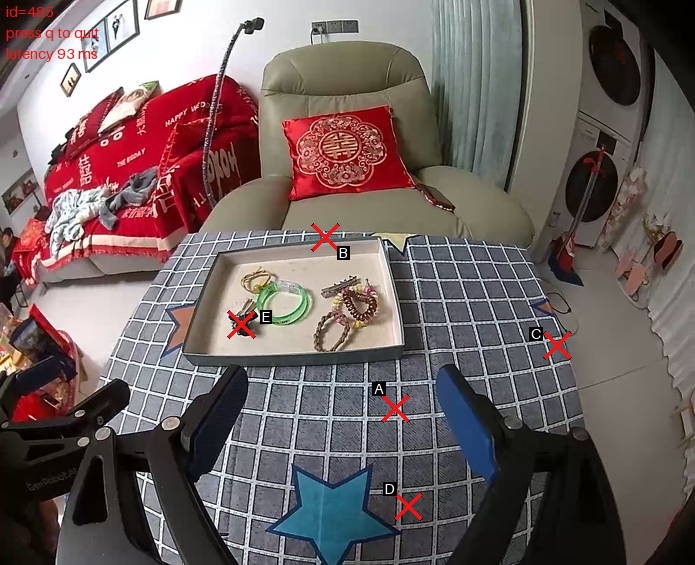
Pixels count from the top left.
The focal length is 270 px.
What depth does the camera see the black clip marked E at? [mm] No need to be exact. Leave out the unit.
349

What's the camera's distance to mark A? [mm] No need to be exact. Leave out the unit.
283

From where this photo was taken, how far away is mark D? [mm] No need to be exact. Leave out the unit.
207

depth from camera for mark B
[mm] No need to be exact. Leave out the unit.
501

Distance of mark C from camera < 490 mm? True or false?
true

